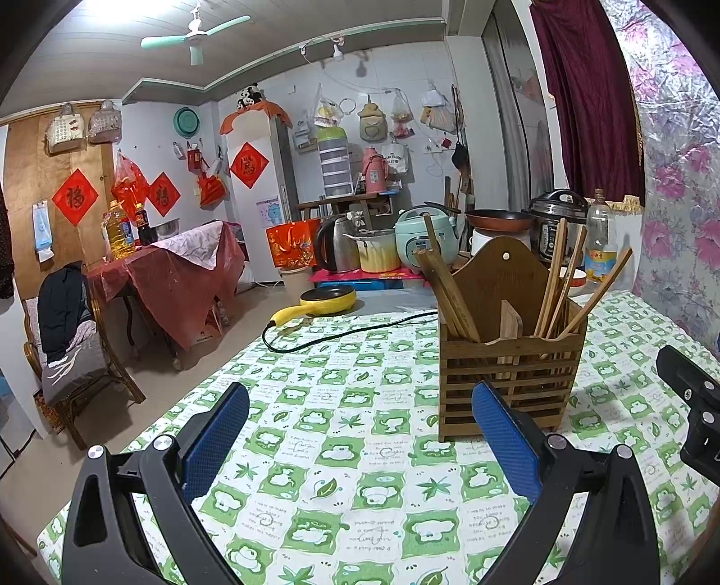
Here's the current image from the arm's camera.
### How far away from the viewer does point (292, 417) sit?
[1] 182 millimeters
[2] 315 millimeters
2

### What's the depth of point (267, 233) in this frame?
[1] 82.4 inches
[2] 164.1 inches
1

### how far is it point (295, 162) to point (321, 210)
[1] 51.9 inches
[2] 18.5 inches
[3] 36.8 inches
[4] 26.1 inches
4

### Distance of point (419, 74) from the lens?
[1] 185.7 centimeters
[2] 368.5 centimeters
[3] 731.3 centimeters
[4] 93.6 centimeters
1

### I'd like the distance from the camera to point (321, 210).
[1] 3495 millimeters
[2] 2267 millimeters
2

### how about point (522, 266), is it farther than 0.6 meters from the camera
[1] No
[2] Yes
1

